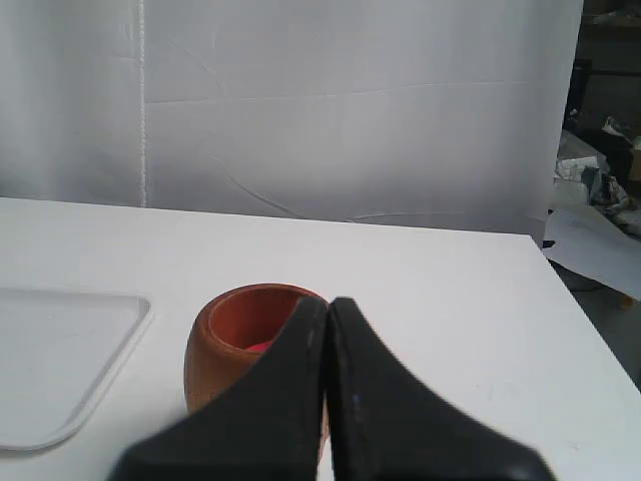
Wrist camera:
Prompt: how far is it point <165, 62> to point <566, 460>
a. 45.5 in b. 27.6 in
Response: b

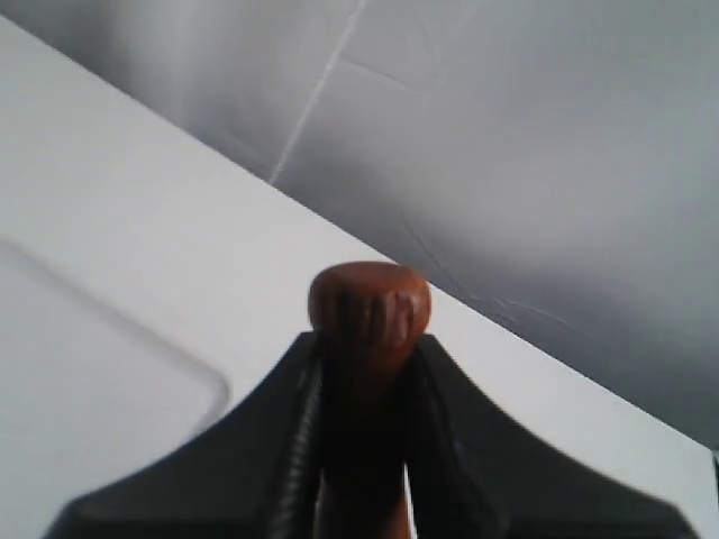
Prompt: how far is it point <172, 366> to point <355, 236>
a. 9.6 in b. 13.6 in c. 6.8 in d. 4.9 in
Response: b

